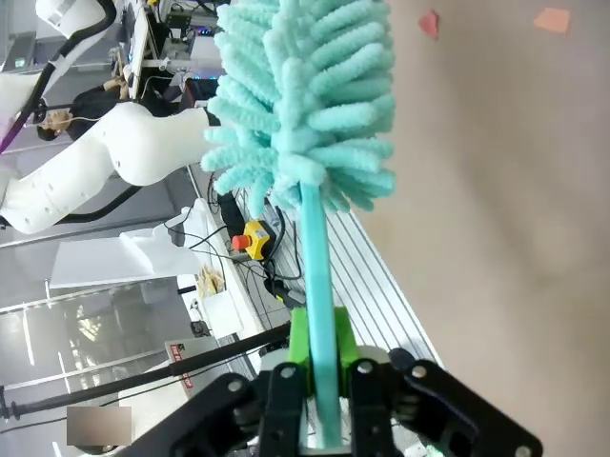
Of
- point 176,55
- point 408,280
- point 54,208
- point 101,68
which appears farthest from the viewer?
point 101,68

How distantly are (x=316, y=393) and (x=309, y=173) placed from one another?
86 mm

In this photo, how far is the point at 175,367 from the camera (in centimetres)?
49.9

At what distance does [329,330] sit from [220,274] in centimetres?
86.4

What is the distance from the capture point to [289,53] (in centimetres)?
12.8

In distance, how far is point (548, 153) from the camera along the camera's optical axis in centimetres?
23.9

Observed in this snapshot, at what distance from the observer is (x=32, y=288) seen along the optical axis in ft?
7.129

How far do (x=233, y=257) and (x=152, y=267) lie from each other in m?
0.246

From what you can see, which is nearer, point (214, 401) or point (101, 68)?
point (214, 401)

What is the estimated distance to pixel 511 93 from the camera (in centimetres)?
25.3

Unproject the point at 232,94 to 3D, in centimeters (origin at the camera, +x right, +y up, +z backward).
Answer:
(-3.4, 6.6, -14.9)

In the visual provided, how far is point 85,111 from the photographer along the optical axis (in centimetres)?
194.4

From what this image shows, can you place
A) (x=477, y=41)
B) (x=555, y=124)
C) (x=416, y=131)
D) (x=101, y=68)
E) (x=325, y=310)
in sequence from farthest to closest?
(x=101, y=68) > (x=416, y=131) > (x=477, y=41) > (x=555, y=124) > (x=325, y=310)

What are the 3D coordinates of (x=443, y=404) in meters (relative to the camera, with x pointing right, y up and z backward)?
(0.042, -0.052, -0.090)

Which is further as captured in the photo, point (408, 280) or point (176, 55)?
point (176, 55)

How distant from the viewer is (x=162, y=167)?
0.550 metres

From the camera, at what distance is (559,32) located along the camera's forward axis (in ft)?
0.644

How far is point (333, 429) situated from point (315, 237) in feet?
0.248

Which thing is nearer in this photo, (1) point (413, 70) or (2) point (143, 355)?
(1) point (413, 70)

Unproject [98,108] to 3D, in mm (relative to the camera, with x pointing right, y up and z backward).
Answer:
(-1468, 906, -2008)

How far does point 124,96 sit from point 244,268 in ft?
6.295

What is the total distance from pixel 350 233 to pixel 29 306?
275.1 centimetres

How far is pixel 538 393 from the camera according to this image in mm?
268
